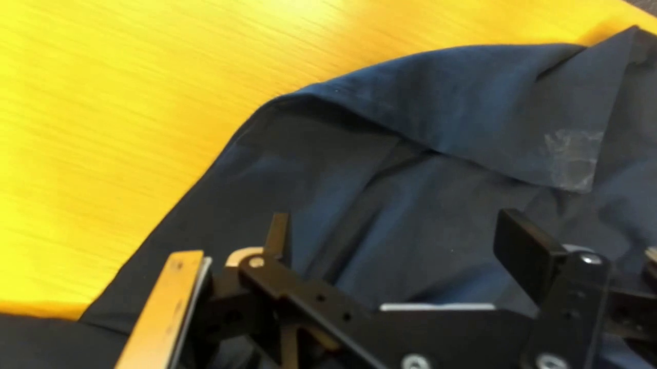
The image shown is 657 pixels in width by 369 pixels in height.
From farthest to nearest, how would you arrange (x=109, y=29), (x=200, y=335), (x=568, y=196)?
(x=568, y=196) > (x=109, y=29) > (x=200, y=335)

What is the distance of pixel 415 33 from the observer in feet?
0.789

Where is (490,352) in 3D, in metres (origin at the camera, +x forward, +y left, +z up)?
(0.079, -0.034, -0.035)

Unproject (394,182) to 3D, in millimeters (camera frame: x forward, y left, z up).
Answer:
(248, -44, 2)

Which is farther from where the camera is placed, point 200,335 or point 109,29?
point 109,29

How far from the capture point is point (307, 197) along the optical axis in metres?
0.240

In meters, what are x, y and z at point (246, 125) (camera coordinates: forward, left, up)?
(0.231, 0.050, 0.037)

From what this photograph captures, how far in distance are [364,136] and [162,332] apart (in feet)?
0.585

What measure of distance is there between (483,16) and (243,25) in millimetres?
153

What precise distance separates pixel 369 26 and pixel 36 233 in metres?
0.241

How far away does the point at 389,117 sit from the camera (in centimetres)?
23.6

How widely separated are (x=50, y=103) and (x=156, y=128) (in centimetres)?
6.0

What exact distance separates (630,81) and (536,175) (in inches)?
3.58

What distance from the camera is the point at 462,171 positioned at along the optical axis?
0.830ft

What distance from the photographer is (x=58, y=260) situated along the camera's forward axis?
231 millimetres

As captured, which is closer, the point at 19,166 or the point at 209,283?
the point at 209,283

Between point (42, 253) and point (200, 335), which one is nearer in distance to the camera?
point (200, 335)

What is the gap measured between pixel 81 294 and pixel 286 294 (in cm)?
20.3

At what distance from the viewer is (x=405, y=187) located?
9.80 inches

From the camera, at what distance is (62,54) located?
21.8 cm

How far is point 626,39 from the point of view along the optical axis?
0.802 feet

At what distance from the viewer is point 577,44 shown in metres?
0.250

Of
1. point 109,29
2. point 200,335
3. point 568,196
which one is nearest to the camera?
point 200,335
